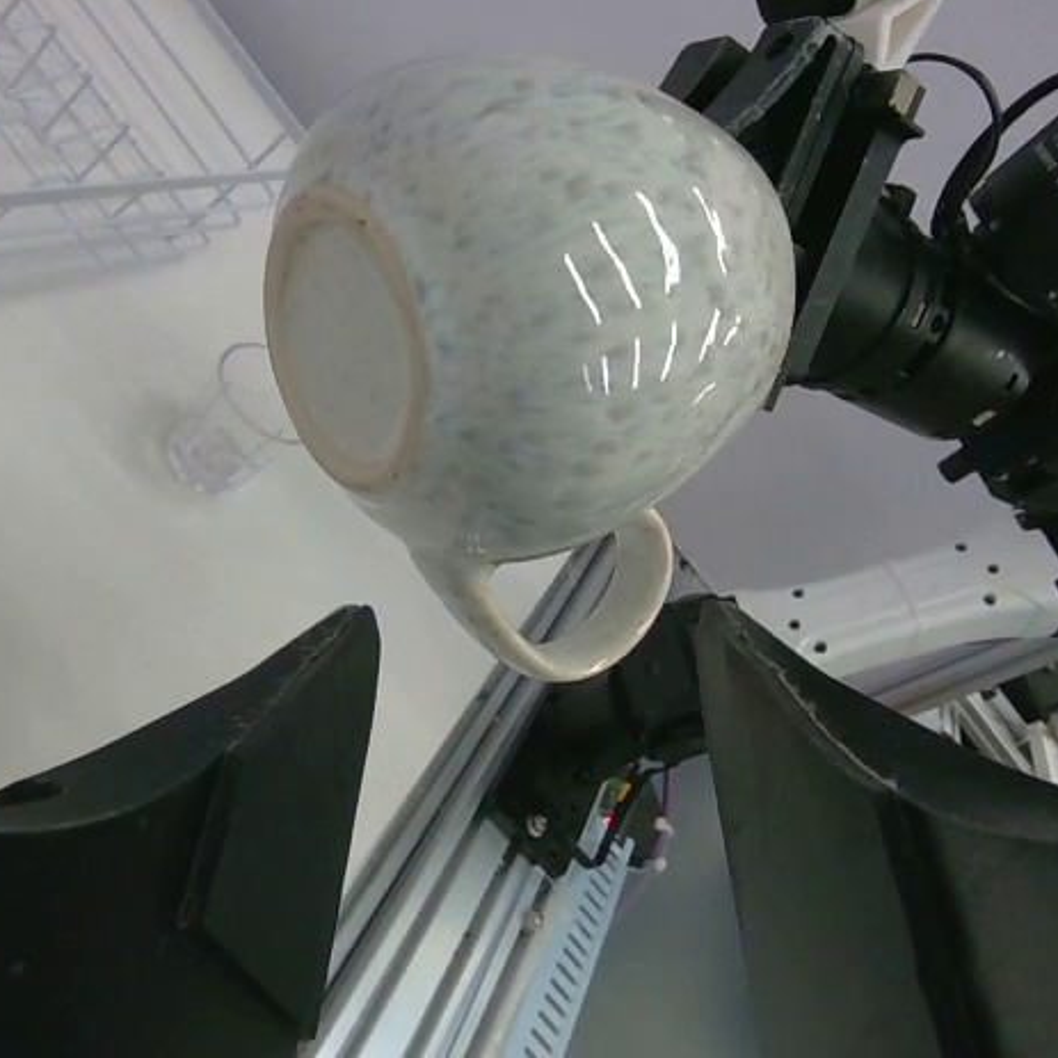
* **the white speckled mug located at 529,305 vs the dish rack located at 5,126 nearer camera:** The white speckled mug
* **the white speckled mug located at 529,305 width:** 3.4 in
